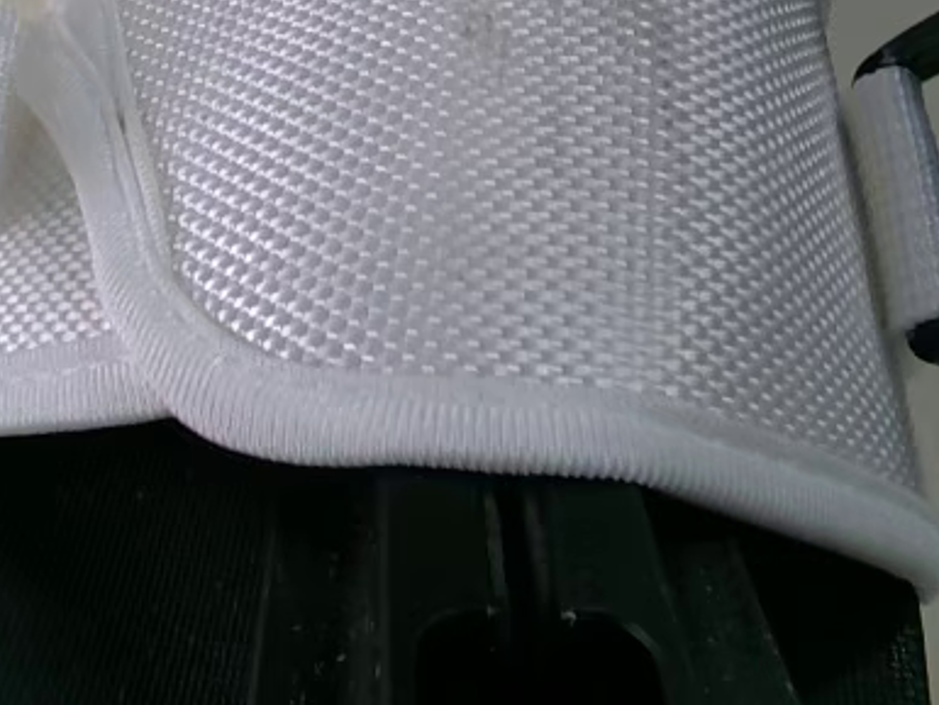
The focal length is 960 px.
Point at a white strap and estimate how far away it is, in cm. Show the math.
Location: (923, 276)
Edge pixels: (877, 71), (932, 316)
Size in pixels = √((932 - 877)² + (316 - 71)²) = 251 px
True size ≈ 2.8 cm
Distance = focal length × true size / size in pixels = 960 × 2.8 / 251 = 10.7 cm
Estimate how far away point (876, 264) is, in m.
0.102
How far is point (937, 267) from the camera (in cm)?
10.1
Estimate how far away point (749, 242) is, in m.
0.082
